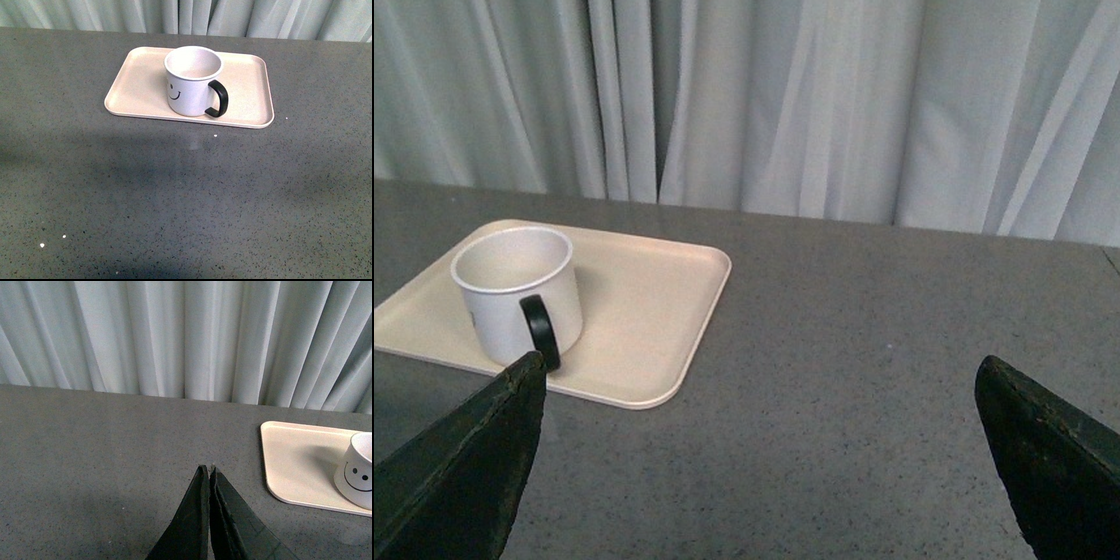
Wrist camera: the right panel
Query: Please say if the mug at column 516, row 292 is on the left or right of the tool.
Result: Confirmed: left.
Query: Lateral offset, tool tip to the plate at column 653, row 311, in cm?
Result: Maybe 7.1 centimetres left.
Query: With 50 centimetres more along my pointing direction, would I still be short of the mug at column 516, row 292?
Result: No
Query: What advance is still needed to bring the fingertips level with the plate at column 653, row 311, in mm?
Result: 327 millimetres forward.
